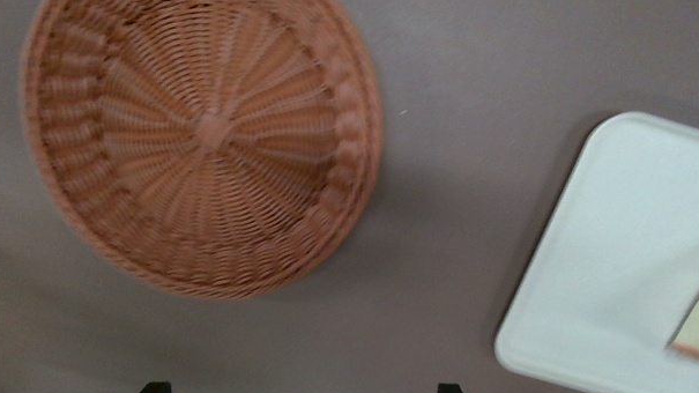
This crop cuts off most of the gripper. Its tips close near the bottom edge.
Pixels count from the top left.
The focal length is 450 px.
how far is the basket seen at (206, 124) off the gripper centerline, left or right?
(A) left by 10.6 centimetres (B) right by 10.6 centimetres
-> (A)
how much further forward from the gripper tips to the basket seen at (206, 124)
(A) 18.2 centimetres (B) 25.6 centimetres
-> (B)
